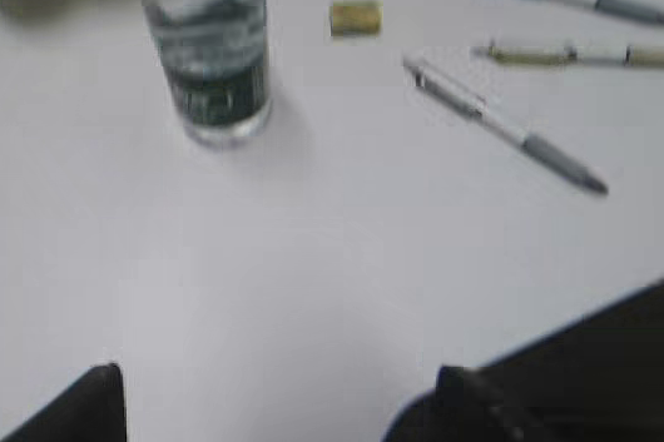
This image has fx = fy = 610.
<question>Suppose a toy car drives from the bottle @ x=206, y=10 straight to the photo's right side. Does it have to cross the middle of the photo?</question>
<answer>yes</answer>
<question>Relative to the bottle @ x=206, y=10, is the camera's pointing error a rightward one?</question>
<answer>yes</answer>
